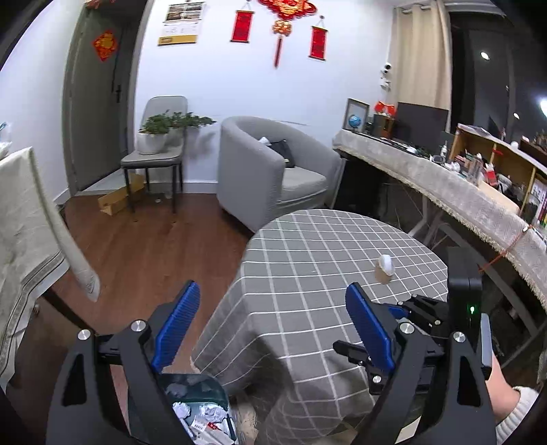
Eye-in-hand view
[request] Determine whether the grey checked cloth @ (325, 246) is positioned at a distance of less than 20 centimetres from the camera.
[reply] No
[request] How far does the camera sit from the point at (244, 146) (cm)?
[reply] It's roughly 100.0 centimetres from the lens.
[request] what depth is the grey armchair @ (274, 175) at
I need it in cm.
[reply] Around 94.8 centimetres.
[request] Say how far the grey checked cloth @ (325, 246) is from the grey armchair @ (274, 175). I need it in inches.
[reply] Approximately 24.5 inches.
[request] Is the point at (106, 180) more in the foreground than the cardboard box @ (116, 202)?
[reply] No
